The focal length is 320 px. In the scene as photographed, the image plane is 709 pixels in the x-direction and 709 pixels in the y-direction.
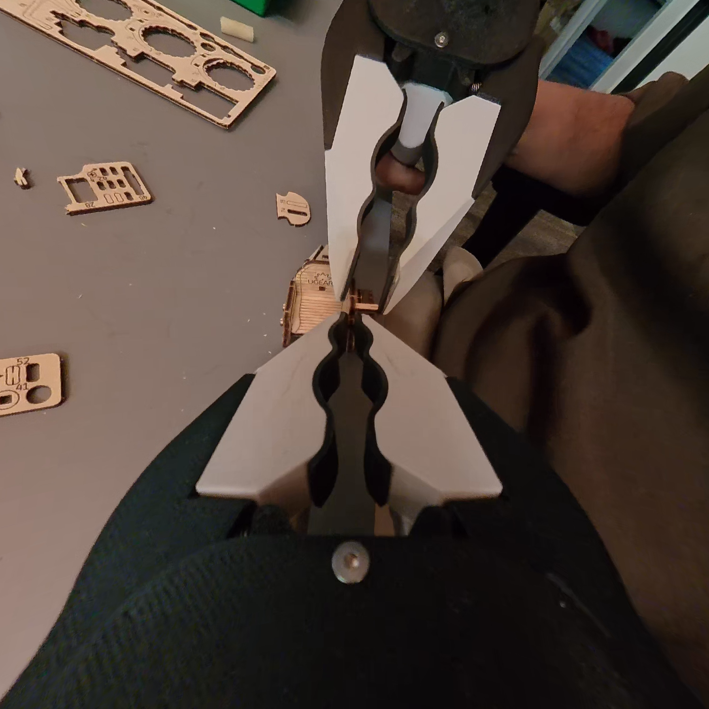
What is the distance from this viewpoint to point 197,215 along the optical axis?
181 millimetres

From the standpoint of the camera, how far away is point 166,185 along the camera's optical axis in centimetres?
18.0

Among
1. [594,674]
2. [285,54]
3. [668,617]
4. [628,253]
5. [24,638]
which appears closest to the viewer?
[594,674]

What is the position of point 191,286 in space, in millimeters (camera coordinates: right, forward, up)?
(-84, 164, 35)

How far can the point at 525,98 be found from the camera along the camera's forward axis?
13.4 cm

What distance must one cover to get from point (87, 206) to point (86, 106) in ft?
0.256

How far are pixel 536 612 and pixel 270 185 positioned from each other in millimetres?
237

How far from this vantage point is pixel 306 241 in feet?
0.669

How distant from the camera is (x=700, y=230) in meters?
0.162

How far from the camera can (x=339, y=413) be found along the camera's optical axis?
0.168 metres

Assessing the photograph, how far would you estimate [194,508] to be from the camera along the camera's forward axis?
0.062 meters

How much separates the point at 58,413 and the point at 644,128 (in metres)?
0.417

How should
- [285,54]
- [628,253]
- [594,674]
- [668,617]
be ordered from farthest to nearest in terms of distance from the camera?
[285,54], [628,253], [668,617], [594,674]

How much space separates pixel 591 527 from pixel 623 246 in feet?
0.706

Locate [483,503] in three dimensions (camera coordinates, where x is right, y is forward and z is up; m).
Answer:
(0.025, 0.064, -0.029)

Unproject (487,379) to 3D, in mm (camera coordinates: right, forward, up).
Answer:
(92, 220, -17)

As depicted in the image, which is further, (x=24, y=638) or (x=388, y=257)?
(x=388, y=257)

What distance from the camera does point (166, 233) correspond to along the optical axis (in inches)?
6.66

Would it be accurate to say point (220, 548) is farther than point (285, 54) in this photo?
No

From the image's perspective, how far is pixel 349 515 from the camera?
0.492 feet

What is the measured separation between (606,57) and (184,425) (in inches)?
189.27

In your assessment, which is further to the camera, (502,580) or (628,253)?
(628,253)

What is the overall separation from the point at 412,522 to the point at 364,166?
13.5cm
